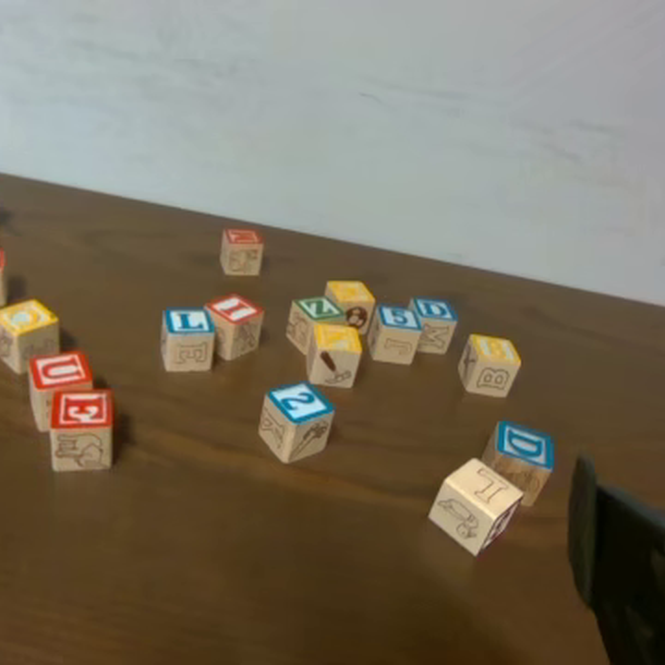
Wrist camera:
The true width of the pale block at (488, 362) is 4 centimetres.
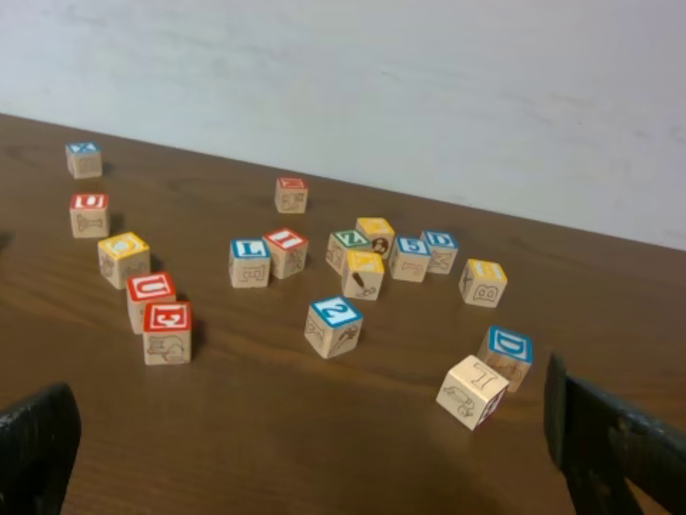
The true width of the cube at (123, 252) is 4 centimetres.
